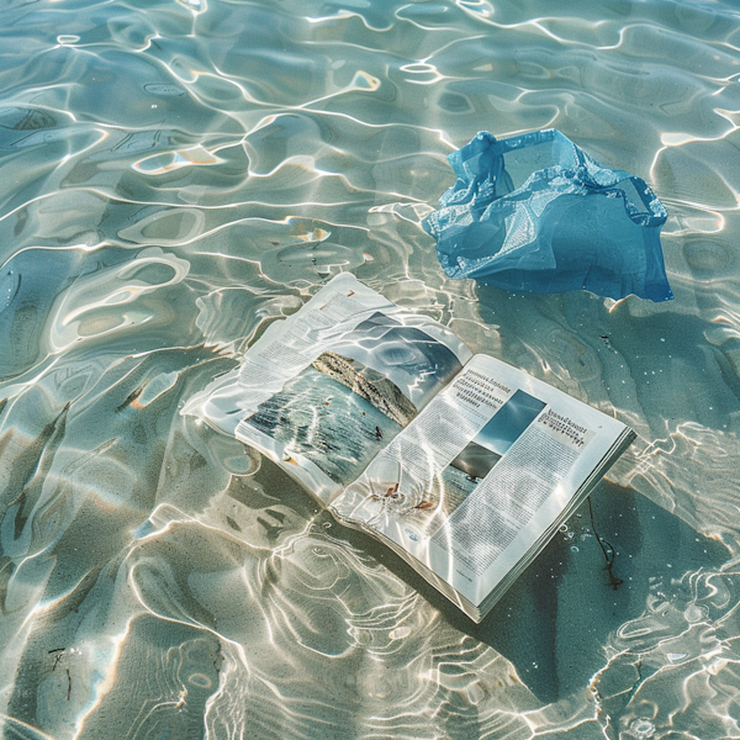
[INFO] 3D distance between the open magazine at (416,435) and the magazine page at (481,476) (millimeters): 81
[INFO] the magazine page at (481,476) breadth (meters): 0.180
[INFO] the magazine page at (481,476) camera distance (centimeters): 98.9
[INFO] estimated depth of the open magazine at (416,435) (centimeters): 101.8
